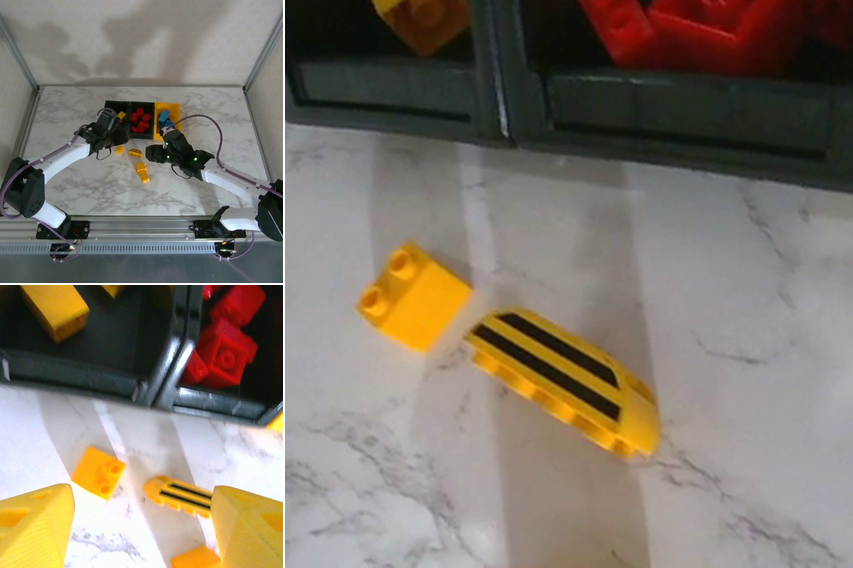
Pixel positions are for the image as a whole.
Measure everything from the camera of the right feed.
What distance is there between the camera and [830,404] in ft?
0.74

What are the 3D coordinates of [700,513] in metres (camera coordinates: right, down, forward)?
(0.039, 0.069, 0.227)

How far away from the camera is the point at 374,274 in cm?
31.5

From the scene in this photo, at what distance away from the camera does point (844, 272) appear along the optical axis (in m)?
0.24

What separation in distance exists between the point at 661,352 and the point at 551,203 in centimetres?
7.5

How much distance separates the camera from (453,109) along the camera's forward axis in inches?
10.95

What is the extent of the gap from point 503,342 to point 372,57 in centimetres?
12.5

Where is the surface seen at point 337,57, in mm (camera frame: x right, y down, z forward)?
(-88, -85, 301)

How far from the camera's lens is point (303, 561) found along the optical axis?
0.28m

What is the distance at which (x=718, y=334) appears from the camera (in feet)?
0.81

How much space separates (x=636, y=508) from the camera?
0.23m

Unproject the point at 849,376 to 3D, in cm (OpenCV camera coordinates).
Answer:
(8.2, 2.7, 22.5)

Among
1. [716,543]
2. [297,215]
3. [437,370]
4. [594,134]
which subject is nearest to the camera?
[716,543]

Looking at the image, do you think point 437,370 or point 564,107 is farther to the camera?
point 437,370

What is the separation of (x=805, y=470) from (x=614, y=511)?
0.06 metres

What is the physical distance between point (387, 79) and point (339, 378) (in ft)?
0.38

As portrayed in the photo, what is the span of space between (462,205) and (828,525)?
0.18m

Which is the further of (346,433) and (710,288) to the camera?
(346,433)

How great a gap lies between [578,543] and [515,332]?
6.9 cm

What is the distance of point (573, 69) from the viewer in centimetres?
24.9

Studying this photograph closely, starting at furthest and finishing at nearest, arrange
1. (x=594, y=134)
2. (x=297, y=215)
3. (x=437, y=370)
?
(x=297, y=215), (x=437, y=370), (x=594, y=134)

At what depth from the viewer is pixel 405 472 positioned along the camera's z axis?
0.27m
